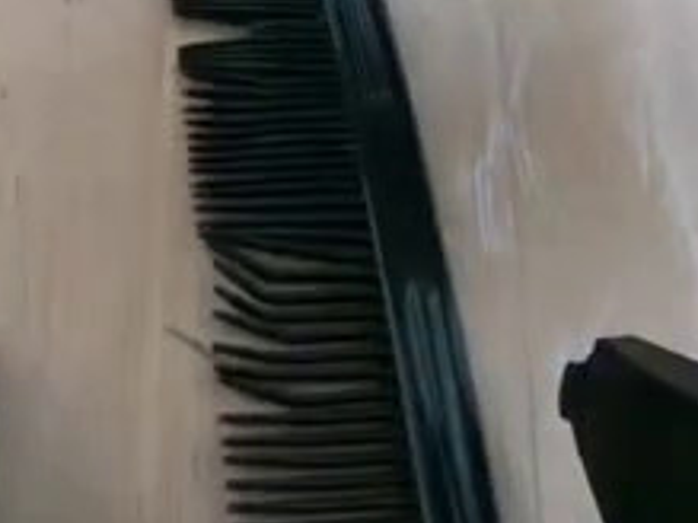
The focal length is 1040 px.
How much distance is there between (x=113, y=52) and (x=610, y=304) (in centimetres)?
6.7

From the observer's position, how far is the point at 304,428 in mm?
116

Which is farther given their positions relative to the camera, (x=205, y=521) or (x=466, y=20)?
(x=466, y=20)

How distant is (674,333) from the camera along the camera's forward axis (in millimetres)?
129

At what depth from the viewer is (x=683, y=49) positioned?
141 mm

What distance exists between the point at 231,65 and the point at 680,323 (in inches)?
2.44

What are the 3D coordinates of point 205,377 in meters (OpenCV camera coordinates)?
(-0.016, 0.013, 0.116)

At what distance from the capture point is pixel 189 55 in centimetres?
12.8

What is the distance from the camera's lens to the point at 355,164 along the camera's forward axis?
0.127m

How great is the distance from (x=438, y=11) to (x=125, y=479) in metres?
0.071

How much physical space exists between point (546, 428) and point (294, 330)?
30 mm

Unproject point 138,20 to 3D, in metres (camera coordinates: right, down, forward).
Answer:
(-0.027, -0.031, 0.128)

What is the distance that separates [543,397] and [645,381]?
0.027 meters

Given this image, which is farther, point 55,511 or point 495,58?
point 495,58

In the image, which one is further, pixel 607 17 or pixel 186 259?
pixel 607 17

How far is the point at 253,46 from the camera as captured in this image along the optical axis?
0.130 metres

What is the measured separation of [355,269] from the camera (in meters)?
0.123

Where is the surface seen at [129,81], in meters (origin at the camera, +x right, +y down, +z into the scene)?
(-0.028, -0.023, 0.125)

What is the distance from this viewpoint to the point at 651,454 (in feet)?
0.319

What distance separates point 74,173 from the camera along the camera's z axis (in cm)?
12.0
